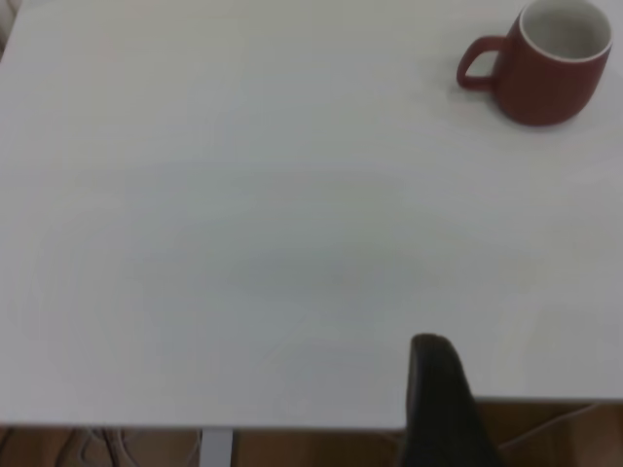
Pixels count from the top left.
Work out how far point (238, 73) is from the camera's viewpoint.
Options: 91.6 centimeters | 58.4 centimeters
58.4 centimeters
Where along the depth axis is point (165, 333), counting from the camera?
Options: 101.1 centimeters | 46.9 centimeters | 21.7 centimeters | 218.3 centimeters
46.9 centimeters
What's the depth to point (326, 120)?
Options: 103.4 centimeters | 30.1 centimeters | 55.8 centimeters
55.8 centimeters
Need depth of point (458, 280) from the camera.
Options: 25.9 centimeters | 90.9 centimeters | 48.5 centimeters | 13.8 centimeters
48.5 centimeters
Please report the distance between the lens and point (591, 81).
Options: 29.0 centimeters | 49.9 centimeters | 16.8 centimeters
49.9 centimeters
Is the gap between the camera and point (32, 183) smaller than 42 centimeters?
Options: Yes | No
No
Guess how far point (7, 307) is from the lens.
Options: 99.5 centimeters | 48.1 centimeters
48.1 centimeters
